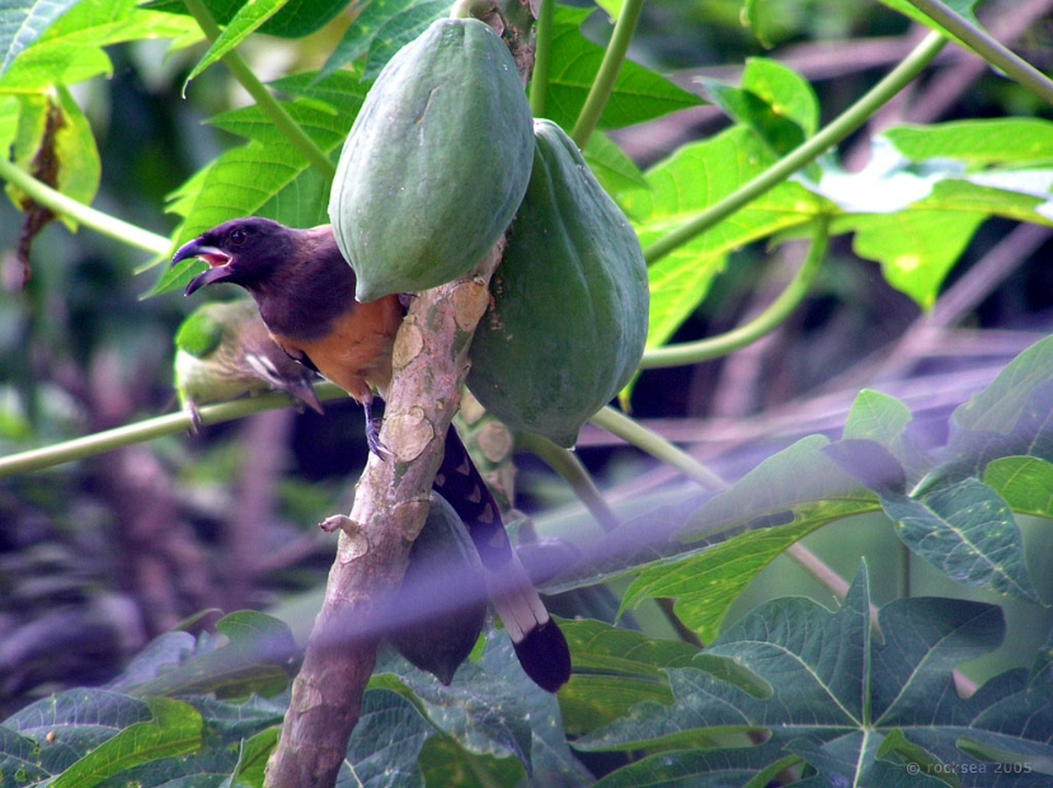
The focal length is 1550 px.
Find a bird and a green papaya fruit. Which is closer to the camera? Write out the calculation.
Bird: at (362, 366), depth ~ 123.0 cm
Green papaya fruit: at (562, 300), depth ~ 88.3 cm
Comparison: 88.3 < 123.0
Answer: green papaya fruit
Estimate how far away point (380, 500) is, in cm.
89.0
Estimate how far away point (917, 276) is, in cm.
161.1
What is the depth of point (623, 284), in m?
0.896
